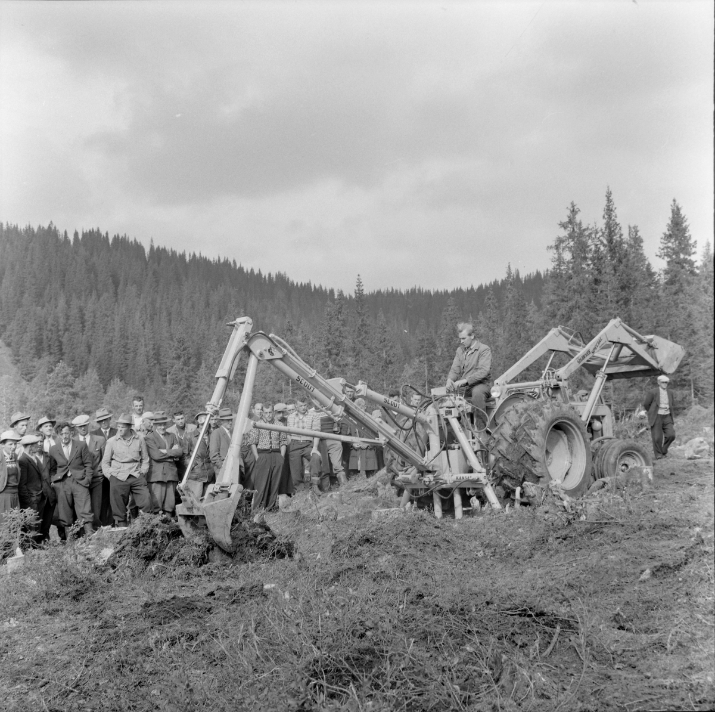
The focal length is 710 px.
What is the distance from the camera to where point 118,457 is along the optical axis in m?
11.3

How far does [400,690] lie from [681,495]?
6197 millimetres

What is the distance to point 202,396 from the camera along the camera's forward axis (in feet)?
182

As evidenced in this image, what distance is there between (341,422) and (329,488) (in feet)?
21.7

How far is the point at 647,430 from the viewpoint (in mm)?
13609

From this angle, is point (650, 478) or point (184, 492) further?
point (650, 478)

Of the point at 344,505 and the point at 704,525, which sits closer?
the point at 704,525

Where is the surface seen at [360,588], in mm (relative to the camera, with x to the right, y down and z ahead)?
(21, 1802, 5516)

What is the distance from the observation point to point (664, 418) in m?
14.0

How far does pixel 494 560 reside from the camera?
22.0 ft

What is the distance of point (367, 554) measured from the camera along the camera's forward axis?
22.2 ft

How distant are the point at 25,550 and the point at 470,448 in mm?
6029

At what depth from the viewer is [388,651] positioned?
417 centimetres

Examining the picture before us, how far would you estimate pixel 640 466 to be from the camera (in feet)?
34.2

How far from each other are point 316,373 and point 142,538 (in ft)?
9.58

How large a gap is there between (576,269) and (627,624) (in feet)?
123

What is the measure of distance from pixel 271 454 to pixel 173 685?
9.50 m

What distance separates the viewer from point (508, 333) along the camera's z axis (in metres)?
61.9

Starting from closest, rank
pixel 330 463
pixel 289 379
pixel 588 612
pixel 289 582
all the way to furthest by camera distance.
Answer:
1. pixel 588 612
2. pixel 289 582
3. pixel 289 379
4. pixel 330 463

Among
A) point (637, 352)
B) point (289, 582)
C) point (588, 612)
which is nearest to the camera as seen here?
point (588, 612)

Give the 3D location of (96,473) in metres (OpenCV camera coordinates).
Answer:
(-4.13, 1.87, 11.29)

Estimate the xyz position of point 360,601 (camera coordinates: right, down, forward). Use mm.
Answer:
(19, 1716, 4984)

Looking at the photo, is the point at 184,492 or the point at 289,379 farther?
the point at 289,379
